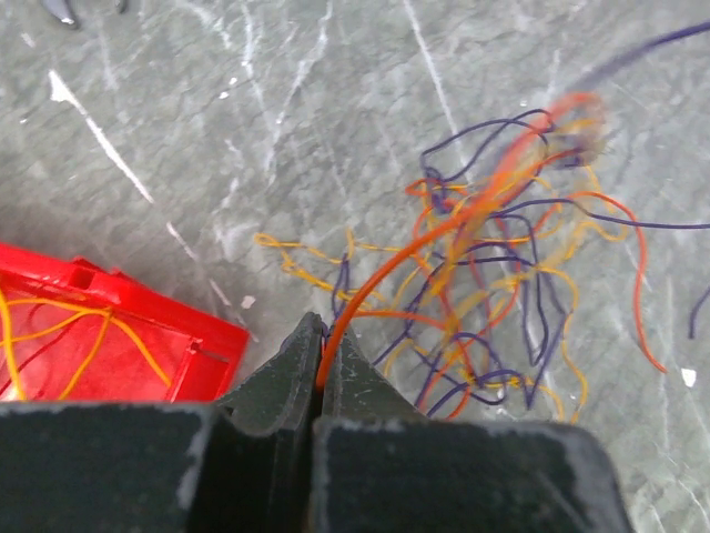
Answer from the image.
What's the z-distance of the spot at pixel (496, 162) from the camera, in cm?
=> 28.2
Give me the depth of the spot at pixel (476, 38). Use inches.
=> 11.8
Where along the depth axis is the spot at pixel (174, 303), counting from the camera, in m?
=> 0.186
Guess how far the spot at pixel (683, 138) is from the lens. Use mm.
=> 297
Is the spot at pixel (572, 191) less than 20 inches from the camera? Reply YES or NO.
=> YES
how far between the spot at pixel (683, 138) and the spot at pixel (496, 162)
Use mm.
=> 124
